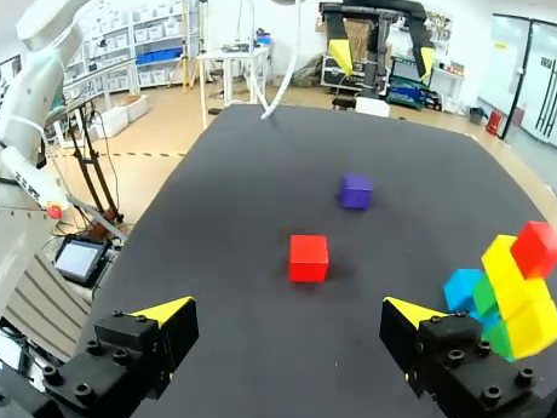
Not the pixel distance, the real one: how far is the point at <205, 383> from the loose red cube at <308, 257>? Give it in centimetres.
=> Somewhere around 12.8 centimeters.
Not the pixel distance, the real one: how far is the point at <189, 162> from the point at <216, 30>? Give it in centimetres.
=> Somewhere around 421.8 centimeters.
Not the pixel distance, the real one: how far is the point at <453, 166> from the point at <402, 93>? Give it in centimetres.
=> Somewhere around 380.3 centimeters.
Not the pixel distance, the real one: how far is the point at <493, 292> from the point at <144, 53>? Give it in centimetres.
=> Somewhere around 503.7 centimeters.
